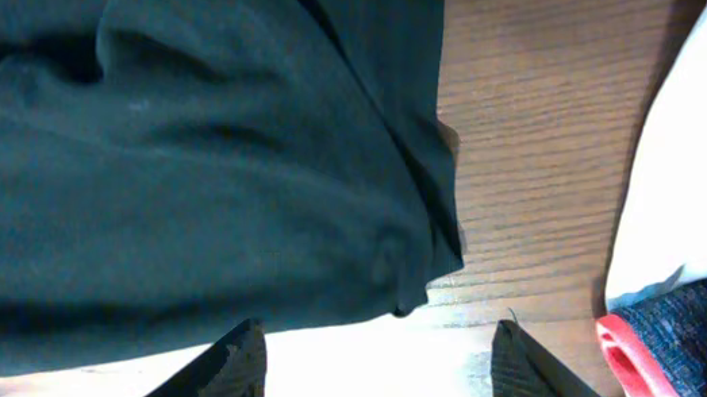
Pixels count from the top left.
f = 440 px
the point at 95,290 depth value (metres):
0.219
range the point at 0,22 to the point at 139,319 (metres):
0.140
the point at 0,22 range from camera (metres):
0.181
